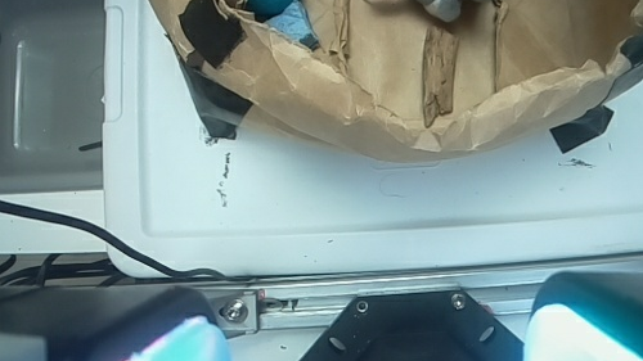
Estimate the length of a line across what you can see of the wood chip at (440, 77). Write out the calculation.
Physical size ≈ 2.2 cm
Endpoints: (422, 76), (455, 78)
Size in the image = √((455 − 422)² + (78 − 76)²) = 33 px
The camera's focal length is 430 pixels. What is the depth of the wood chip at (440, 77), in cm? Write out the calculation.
Distance = focal length × physical size / size in the image = 430 × 2.2 / 33 = 28.7 cm
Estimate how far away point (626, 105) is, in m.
0.28
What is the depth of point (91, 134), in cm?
35.9
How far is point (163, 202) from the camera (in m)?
0.28
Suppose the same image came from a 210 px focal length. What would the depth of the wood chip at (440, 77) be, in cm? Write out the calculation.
Distance = focal length × physical size / size in the image = 210 × 2.2 / 33 = 14.0 cm
